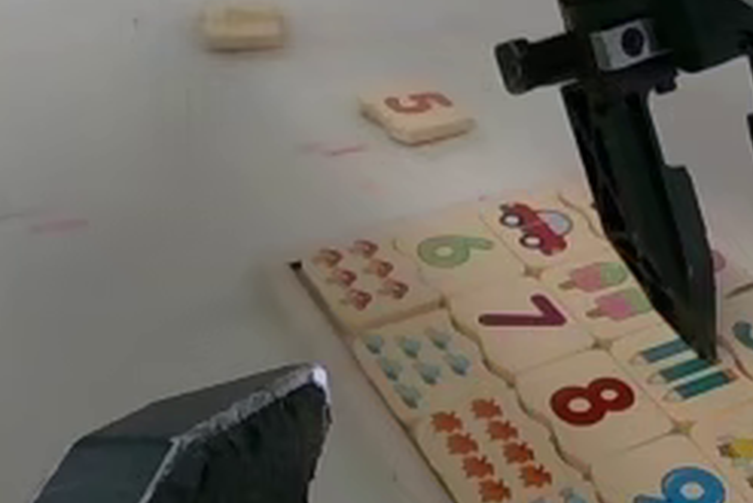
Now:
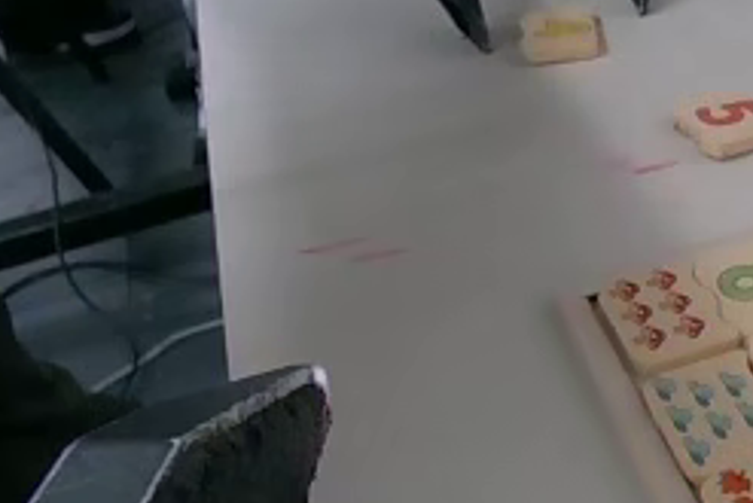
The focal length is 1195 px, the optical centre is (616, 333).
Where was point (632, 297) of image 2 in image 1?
[336, 263]
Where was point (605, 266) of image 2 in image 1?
[306, 237]
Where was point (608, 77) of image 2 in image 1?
[292, 68]
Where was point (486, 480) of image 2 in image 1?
hidden
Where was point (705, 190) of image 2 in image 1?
[399, 171]
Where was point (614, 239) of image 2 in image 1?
[313, 213]
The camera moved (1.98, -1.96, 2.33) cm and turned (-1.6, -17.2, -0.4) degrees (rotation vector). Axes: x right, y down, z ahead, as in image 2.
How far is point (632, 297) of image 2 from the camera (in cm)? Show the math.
In image 1: (336, 263)
Lens distortion: small
With the camera's turn undone = (336, 263) rotated by (1.6, 17.2, 0.4) degrees = (700, 231)
Parallax in x = 700 - 632 = 68 px
Pixels from centre = 700 - 616 = 84 px
Depth = (focal length * move right - pixels from centre * move ahead) / parallax = (1195 * 1.98 - 84 * 2.33) / 68 = (2366.1 - 195.72) / 68 = 2170.38 / 68 = 31.9 cm
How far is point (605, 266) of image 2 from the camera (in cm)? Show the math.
In image 1: (306, 237)
Lens distortion: small
With the camera's turn undone = (306, 237) rotated by (1.6, 17.2, 0.4) degrees = (672, 206)
Parallax in x = 672 - 605 = 67 px
Pixels from centre = 672 - 616 = 56 px
Depth = (focal length * move right - pixels from centre * move ahead) / parallax = (1195 * 1.98 - 56 * 2.33) / 67 = (2366.1 - 130.48) / 67 = 2235.62 / 67 = 33.4 cm
